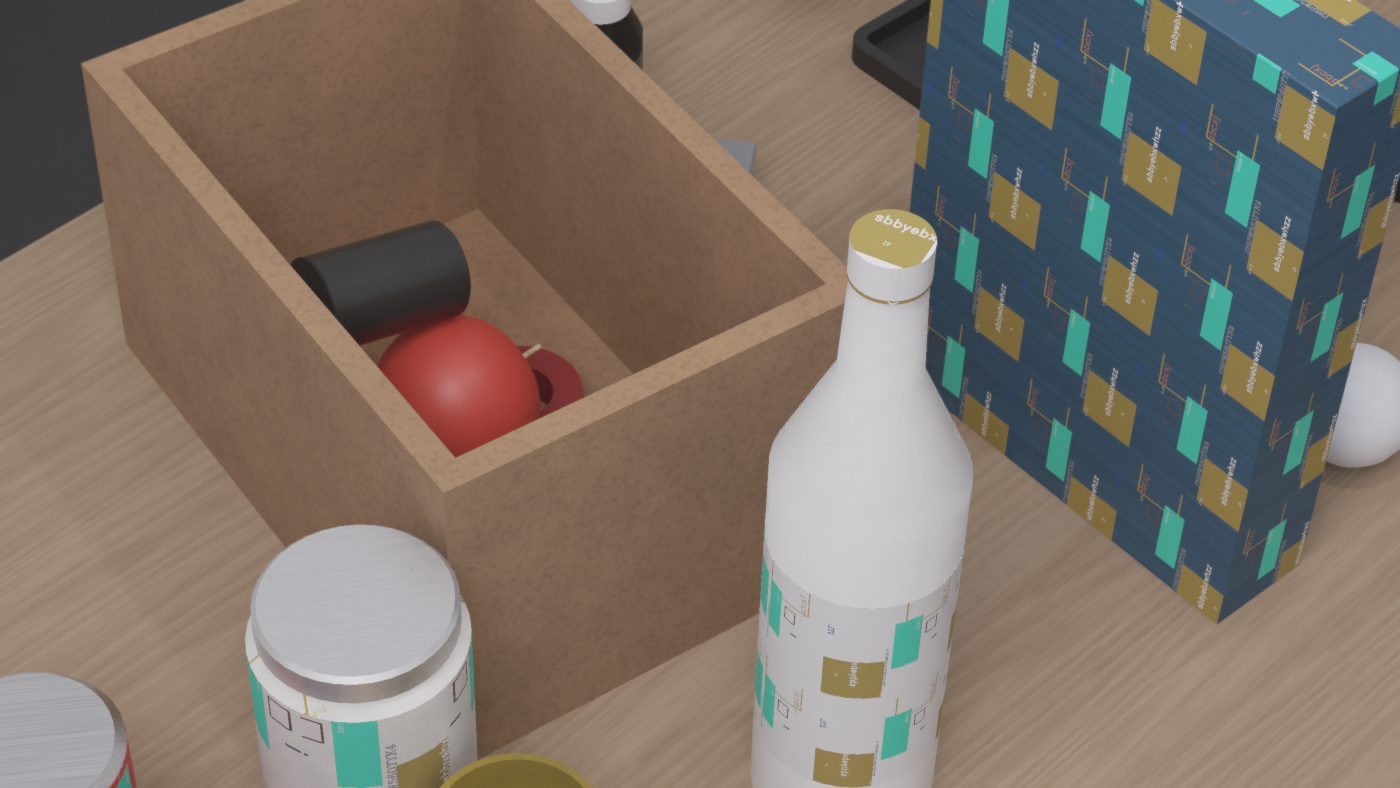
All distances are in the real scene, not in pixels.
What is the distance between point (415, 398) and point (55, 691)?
223mm

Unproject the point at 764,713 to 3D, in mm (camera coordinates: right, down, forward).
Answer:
(26, 127, 1176)

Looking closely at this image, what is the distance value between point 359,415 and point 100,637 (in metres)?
0.20

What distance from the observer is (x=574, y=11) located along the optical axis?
1.31 m

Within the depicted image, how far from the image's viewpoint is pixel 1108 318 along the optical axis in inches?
49.07

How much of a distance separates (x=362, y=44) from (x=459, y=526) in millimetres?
313

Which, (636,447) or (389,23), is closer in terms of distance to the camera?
(636,447)

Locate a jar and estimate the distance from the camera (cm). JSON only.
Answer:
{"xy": [361, 663], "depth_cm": 108.1}

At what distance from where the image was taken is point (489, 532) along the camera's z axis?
3.725 ft

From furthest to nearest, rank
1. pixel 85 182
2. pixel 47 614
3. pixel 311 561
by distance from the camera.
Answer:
pixel 85 182 > pixel 47 614 > pixel 311 561

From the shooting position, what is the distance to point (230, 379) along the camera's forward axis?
127.5 centimetres

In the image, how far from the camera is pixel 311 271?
1234mm

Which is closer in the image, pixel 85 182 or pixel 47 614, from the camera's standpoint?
pixel 47 614

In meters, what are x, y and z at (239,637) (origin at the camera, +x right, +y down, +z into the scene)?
(-0.198, 0.105, 1.271)

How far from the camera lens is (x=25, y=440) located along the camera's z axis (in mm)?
1349

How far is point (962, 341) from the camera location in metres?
1.34

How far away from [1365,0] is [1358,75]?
53.2 centimetres

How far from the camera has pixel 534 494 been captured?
113.7cm
